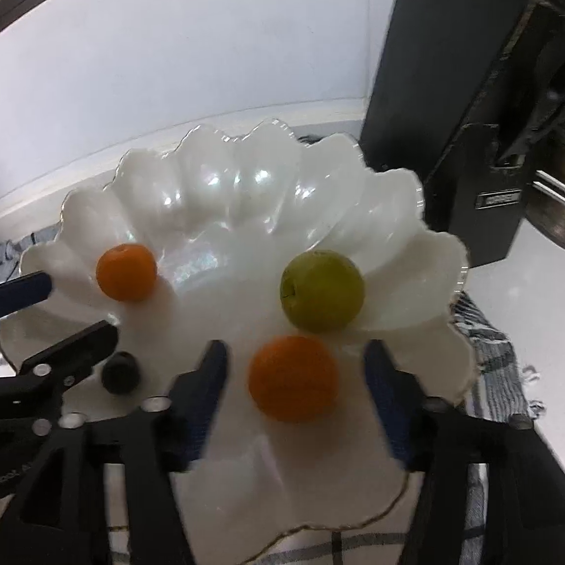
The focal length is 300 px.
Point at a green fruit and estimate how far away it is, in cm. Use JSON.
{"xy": [322, 288], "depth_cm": 15.6}
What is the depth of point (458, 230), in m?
0.18
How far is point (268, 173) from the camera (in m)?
0.23
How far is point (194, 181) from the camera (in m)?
0.24
